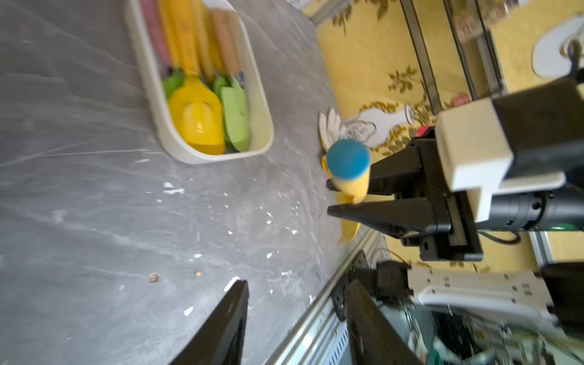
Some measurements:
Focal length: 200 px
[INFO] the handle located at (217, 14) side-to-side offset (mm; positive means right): -103
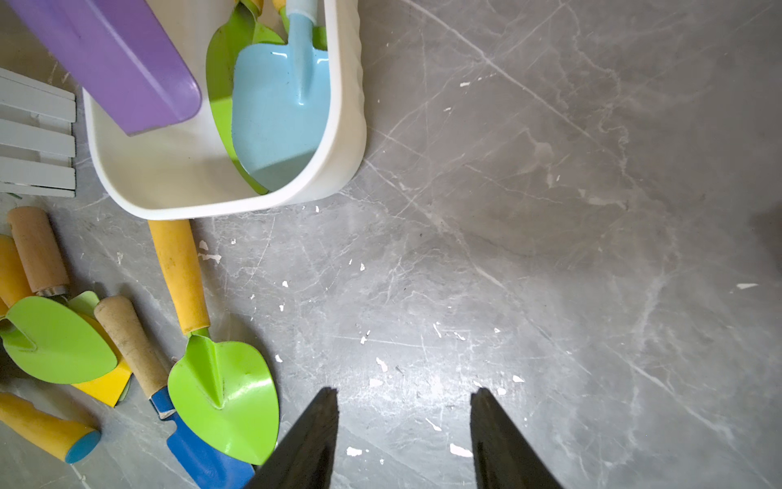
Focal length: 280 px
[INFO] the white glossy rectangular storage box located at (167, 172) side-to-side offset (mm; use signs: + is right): -161
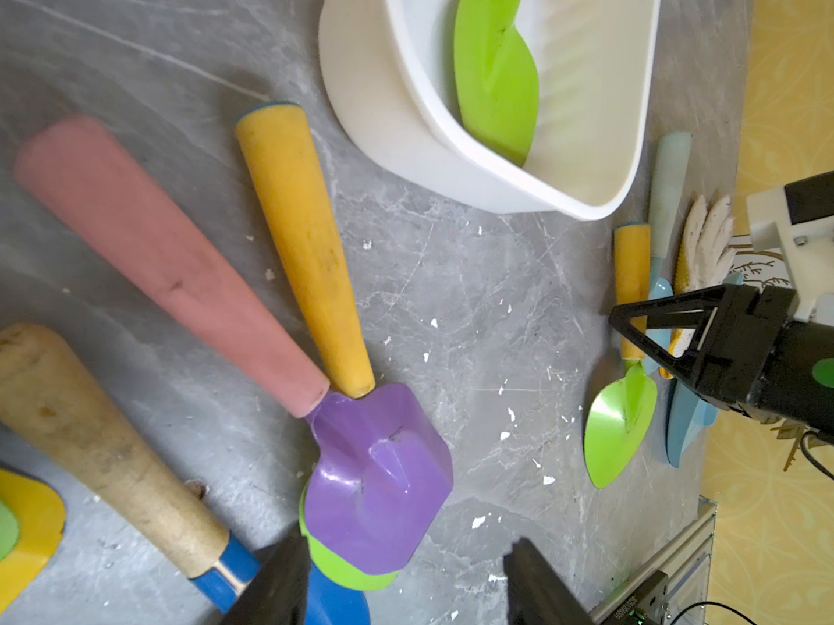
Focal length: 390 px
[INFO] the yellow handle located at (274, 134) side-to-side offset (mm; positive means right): -41
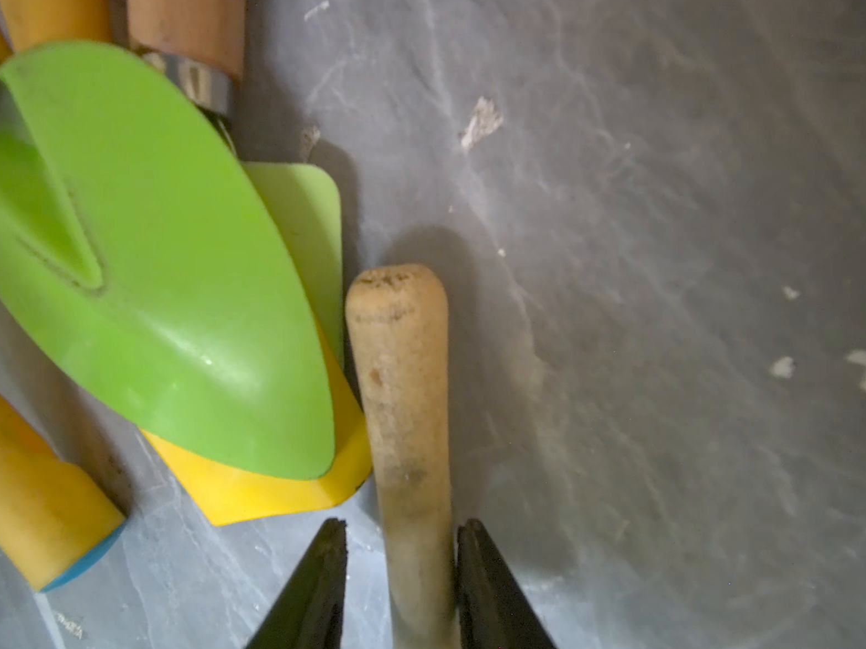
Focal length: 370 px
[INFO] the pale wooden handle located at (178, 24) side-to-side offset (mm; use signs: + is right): -44
